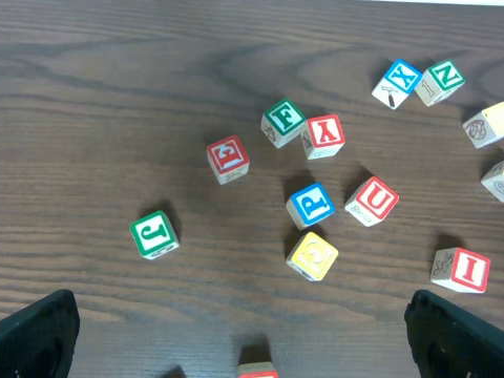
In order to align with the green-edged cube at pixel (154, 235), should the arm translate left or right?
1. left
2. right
1. left
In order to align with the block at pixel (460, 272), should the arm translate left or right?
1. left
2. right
2. right
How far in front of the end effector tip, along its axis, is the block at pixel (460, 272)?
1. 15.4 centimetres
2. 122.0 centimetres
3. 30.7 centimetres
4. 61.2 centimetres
1. 15.4 centimetres
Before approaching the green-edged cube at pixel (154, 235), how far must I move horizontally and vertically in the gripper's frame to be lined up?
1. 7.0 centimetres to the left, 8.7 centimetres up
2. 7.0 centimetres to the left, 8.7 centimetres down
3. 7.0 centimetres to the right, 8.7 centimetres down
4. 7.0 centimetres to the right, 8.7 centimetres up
2. 7.0 centimetres to the left, 8.7 centimetres down
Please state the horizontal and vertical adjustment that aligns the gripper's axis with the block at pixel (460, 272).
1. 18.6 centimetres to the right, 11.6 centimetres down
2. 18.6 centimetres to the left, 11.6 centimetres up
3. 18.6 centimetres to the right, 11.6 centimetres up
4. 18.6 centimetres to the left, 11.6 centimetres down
1. 18.6 centimetres to the right, 11.6 centimetres down
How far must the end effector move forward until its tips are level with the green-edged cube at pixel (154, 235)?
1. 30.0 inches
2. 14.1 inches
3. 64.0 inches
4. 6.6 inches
4. 6.6 inches
